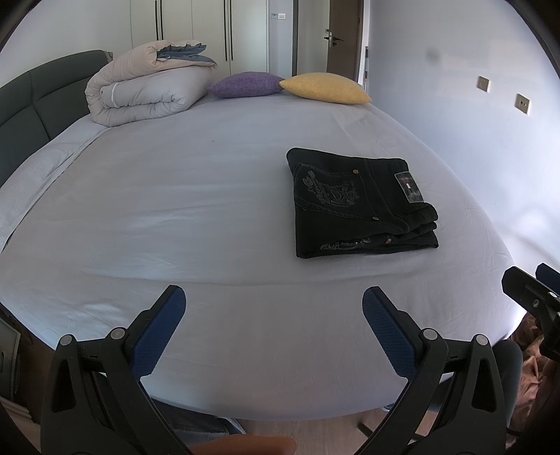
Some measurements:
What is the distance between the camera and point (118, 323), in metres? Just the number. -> 0.198
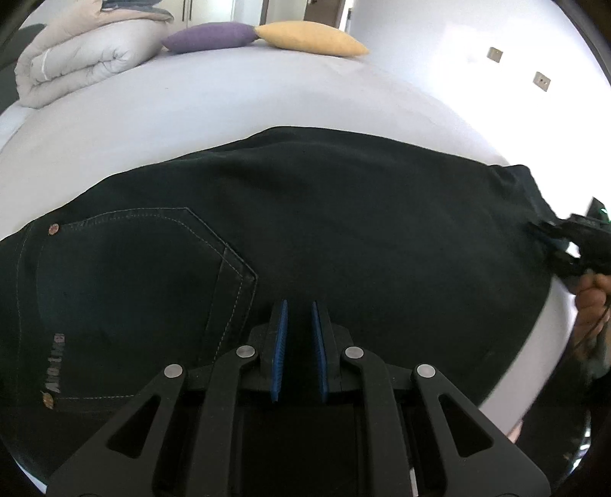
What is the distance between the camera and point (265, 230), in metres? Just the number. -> 0.137
